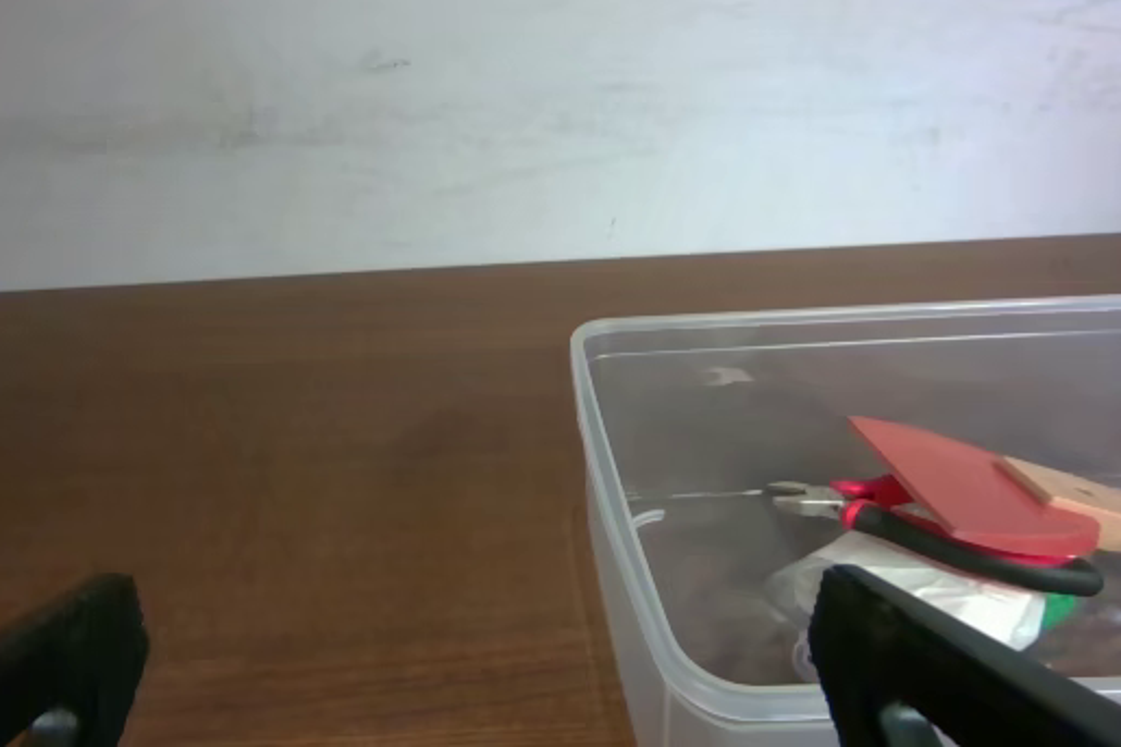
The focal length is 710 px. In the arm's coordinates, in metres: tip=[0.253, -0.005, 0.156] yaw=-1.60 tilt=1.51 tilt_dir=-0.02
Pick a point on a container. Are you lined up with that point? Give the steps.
Container: at (617, 534)
Going straight down, the gripper lands: below the picture
Error right in the picture ≈ 0.037 m
Error up in the picture ≈ 0.088 m
Picture right, in the arm's axes = (cos(yaw), sin(yaw)) = (cos(-1.60), sin(-1.60)) = (-0.029, -1.000)
Picture up, in the arm's axes = (-sin(yaw), cos(yaw)) = (1.000, -0.029)
Move = error right × picture right + error up × picture up = 0.037 × (-0.029, -1.000) + 0.088 × (1.000, -0.029) = (0.087, -0.040) m
Target = tip + move = (0.253, -0.005) + (0.087, -0.040) = (0.340, -0.045) m
Distance to move = √(0.087² + (-0.040)²) = 0.096 m
Lined up (within 0.02 m)? 0.096 ≥ 0.02, so no
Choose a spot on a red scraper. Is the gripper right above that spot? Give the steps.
Red scraper: at (961, 497)
Going straight down, the gripper lands: below the picture
Error right in the picture ≈ 0.182 m
Error up in the picture ≈ 0.144 m
Picture right, in the arm's axes = (cos(yaw), sin(yaw)) = (cos(-1.60), sin(-1.60)) = (-0.029, -1.000)
Picture up, in the arm's axes = (-sin(yaw), cos(yaw)) = (1.000, -0.029)
Move = error right × picture right + error up × picture up = 0.182 × (-0.029, -1.000) + 0.144 × (1.000, -0.029) = (0.139, -0.186) m
Target = tip + move = (0.253, -0.005) + (0.139, -0.186) = (0.392, -0.191) m
Distance to move = √(0.139² + (-0.186)²) = 0.232 m
Lined up (within 0.02 m)? 0.232 ≥ 0.02, so no
